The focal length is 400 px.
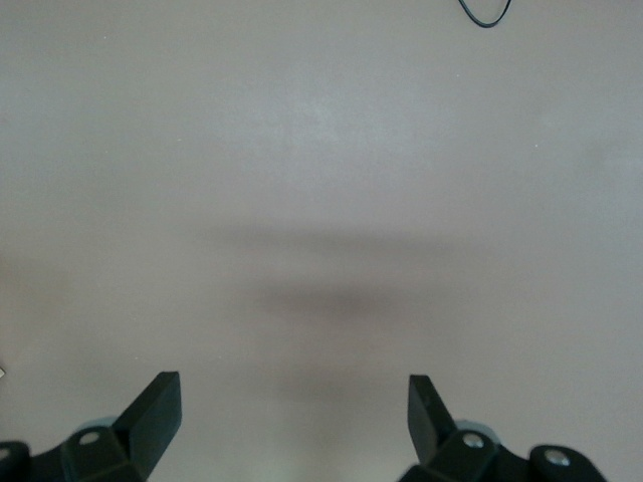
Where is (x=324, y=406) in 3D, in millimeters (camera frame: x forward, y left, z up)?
(626, 6, -264)

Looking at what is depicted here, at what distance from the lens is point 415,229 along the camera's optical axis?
57.7 centimetres

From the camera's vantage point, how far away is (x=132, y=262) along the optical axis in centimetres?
58.5

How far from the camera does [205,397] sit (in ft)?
2.042

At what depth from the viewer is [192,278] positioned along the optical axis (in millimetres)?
590

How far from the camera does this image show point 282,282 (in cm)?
59.2

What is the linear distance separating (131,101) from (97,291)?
279 mm

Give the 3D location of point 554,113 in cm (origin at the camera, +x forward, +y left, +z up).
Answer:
(54.9, -30.9, 17.0)

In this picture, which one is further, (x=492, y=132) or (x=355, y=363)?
(x=355, y=363)

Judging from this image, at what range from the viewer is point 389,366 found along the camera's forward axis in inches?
24.37

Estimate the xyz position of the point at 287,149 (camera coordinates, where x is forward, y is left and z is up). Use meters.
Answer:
(0.553, 0.055, 0.124)

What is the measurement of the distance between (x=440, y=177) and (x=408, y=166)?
4.8 cm

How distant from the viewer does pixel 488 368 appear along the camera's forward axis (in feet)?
2.023

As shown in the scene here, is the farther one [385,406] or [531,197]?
[385,406]

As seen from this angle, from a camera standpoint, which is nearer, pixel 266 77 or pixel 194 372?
pixel 266 77

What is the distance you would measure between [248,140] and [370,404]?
1.447ft

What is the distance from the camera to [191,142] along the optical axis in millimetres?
552

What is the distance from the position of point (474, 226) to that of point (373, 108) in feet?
0.725

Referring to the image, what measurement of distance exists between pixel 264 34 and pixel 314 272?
332 mm

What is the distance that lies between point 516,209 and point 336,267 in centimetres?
27.1

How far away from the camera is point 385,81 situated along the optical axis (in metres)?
0.538
